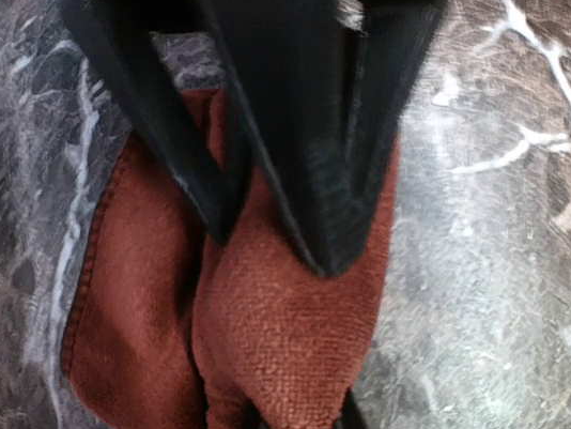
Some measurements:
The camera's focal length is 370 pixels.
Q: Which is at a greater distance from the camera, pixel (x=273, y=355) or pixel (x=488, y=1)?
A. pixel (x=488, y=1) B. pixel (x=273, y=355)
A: A
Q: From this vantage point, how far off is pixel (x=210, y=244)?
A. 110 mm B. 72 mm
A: A
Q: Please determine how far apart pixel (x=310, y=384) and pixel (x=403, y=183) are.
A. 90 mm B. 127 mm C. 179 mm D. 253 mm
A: A
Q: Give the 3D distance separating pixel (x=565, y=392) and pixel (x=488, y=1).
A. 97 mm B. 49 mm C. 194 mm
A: C
